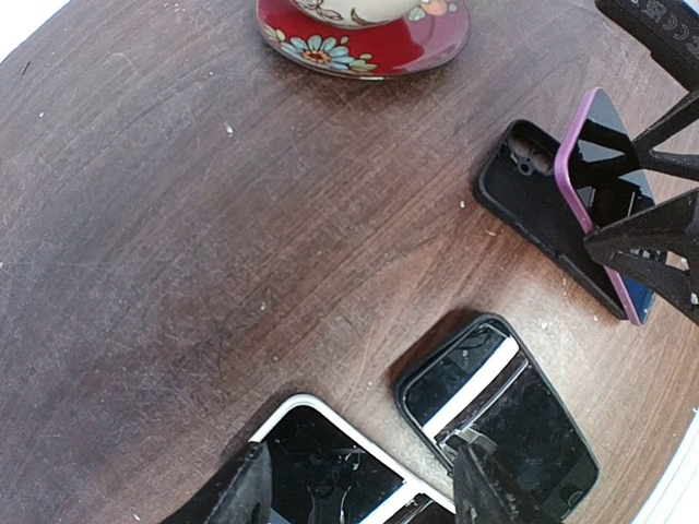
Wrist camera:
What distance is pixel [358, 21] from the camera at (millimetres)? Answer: 193
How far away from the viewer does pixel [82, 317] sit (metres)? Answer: 0.182
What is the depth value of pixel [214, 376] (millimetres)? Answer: 185
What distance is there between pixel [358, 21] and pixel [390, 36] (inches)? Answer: 1.6
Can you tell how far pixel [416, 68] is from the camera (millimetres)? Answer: 211
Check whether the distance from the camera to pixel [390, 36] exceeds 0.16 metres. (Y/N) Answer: Y
